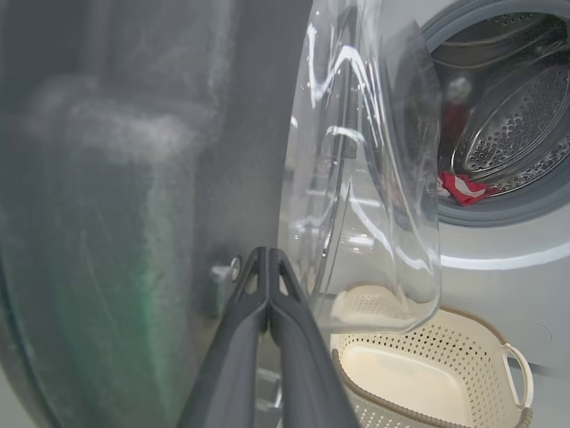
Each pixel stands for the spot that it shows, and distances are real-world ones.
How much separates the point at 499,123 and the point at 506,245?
0.966 ft

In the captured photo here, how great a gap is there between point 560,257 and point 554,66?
346mm

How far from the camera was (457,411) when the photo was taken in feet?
1.586

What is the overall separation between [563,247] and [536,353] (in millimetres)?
229

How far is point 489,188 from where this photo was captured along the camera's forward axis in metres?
0.505

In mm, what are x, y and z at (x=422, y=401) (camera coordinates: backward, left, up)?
(-497, -236, -322)

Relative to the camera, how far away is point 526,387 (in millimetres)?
392

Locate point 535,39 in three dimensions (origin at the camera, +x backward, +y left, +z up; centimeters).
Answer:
(-49.3, -44.4, 30.8)

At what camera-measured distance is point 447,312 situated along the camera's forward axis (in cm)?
50.3

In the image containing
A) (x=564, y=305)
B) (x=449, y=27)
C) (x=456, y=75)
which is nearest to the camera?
(x=449, y=27)

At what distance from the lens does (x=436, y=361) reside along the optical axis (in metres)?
0.542

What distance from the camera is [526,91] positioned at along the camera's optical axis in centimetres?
54.2

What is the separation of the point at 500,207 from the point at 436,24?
27.8 centimetres

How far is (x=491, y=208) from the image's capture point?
44.3 centimetres

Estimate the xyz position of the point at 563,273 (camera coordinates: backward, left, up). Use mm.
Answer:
(-429, -416, -89)

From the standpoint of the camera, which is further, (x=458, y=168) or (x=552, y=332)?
(x=458, y=168)

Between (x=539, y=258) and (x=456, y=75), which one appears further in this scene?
(x=456, y=75)

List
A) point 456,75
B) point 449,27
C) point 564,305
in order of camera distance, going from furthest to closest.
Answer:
point 456,75, point 564,305, point 449,27

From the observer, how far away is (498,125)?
599 mm

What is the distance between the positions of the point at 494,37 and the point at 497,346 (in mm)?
543

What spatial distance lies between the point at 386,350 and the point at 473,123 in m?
0.516

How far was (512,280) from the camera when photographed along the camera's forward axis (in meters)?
0.459

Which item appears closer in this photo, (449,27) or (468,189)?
(449,27)
